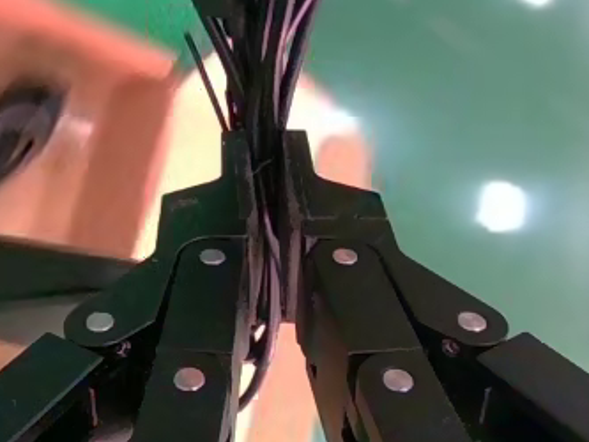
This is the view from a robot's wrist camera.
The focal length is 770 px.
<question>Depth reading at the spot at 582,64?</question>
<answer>2107 millimeters</answer>
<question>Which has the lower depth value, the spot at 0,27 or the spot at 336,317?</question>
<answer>the spot at 336,317</answer>
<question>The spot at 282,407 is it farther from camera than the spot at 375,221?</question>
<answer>yes</answer>
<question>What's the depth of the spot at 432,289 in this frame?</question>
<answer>112 millimeters</answer>
